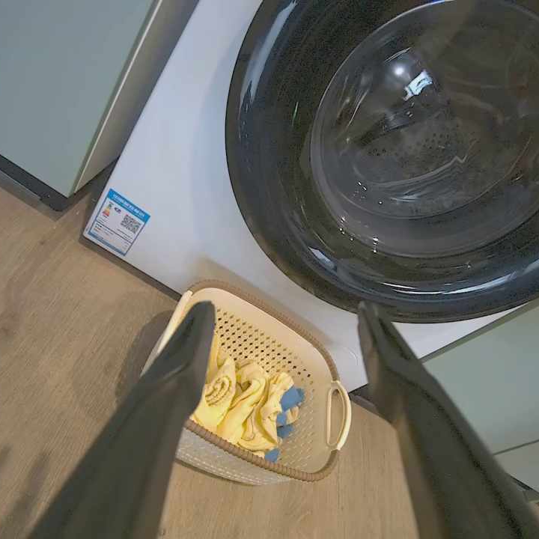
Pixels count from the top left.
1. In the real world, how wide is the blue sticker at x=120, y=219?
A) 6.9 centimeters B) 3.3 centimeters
A
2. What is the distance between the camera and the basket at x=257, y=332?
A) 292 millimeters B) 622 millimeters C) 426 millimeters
B
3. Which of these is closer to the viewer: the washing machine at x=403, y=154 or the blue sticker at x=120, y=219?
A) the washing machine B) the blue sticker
A
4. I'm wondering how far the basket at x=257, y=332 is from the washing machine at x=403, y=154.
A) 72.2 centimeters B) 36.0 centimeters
B
